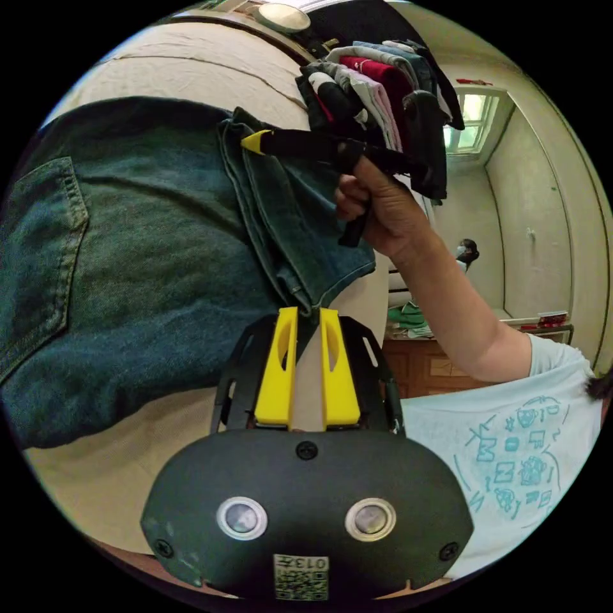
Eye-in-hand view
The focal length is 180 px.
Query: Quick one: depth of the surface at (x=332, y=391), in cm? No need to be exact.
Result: The camera is 7 cm from the surface at (x=332, y=391).
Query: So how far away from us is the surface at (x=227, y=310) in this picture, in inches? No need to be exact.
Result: Its depth is about 5 in.
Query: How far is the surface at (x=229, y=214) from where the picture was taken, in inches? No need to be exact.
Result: Somewhere near 5 in.
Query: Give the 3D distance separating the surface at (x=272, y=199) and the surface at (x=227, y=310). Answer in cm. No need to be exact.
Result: That's roughly 12 cm.
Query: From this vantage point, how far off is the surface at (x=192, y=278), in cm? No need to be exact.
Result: It's about 11 cm away.
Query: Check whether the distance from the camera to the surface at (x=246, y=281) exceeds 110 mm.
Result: yes
